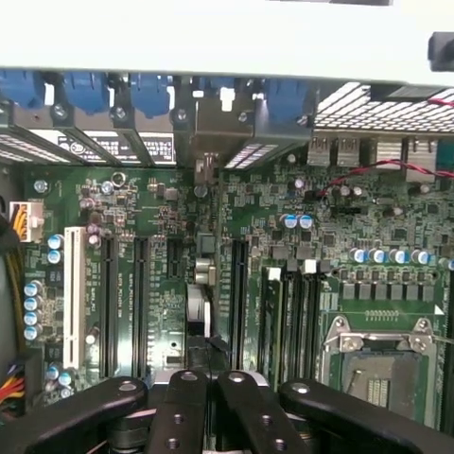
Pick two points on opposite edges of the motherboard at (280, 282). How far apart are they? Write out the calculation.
True size ≈ 27.3 cm
Edge pixels: (25, 266), (448, 293)
Size in pixels = √((448 - 25)² + (293 - 266)²) = 424 px
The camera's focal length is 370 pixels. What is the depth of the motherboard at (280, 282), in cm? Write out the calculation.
Distance from the camera = focal length × true size / size in pixels = 370 × 27.3 / 424 = 23.8 cm
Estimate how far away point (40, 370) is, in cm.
22.9
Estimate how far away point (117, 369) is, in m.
0.237
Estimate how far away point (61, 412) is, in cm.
8.6
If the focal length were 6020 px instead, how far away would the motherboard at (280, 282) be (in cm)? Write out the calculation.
Distance from the camera = focal length × true size / size in pixels = 6020 × 27.3 / 424 = 387.6 cm
